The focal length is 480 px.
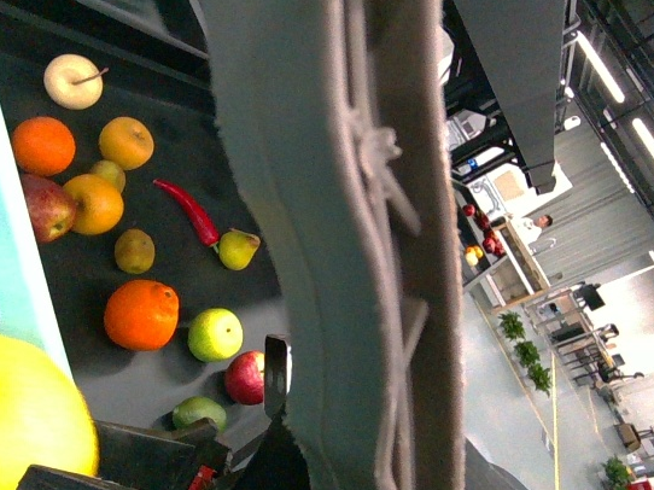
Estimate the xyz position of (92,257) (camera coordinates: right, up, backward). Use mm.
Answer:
(-327, -18, -652)

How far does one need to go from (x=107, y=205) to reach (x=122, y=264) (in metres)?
0.09

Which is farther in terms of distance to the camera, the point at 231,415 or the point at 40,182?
the point at 231,415

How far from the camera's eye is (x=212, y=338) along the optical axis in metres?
0.70

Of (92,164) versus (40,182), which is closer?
(40,182)

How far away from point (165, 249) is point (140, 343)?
22.2 centimetres

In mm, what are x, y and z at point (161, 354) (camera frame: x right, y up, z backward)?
(-238, -157, -674)

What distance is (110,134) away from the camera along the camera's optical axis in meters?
0.73

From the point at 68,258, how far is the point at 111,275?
65 mm

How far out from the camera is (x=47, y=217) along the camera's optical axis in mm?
550

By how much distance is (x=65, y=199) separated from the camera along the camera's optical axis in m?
0.57

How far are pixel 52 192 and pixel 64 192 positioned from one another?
0.02m

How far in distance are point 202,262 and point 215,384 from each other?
0.724ft

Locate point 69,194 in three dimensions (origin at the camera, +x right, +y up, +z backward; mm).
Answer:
(-323, 63, -587)

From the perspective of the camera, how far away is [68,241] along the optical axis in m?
0.63

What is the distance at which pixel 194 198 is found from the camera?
3.017 ft

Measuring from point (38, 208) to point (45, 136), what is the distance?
11.4cm

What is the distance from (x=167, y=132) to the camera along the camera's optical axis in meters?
0.95

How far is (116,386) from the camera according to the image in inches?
23.27

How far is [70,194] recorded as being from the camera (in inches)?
23.53
